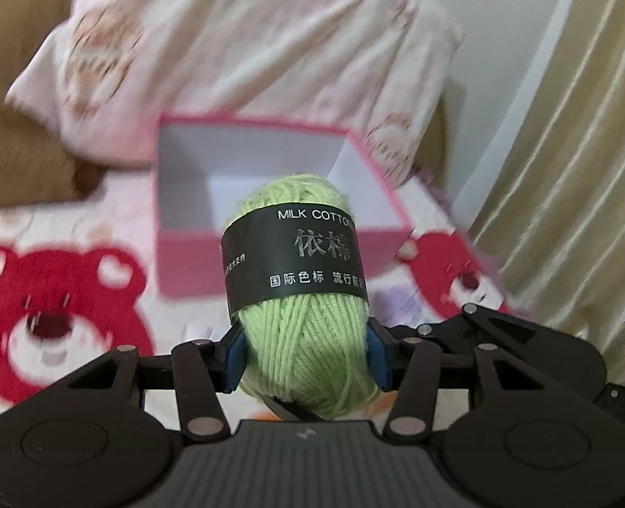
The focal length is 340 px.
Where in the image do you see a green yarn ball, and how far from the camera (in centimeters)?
(305, 339), 12.1 centimeters

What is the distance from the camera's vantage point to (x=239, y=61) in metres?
0.404

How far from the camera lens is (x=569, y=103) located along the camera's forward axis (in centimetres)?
56.1

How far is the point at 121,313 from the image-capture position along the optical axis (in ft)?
1.050

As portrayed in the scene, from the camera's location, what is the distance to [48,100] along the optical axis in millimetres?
301

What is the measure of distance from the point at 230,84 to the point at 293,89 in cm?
9.4

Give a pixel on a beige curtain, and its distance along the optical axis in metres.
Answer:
[578,169], 0.609 metres

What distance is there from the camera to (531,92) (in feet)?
2.622

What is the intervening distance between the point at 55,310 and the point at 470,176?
1145 millimetres

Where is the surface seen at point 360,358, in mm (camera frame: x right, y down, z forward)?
(18, 39, 125)

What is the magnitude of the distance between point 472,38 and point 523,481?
937 mm

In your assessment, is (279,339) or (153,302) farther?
(153,302)

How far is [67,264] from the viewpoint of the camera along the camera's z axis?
324mm

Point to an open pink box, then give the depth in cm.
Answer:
(190, 251), 29.0 cm

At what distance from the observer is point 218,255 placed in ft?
1.013

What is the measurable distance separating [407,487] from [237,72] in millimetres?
475

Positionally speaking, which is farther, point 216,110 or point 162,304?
point 216,110

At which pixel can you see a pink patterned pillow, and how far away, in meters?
(232,54), 0.395 meters

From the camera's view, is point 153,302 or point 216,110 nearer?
point 153,302

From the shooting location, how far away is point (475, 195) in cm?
104.6

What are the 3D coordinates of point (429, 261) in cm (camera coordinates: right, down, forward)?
(18.2, 1.2, 51.6)
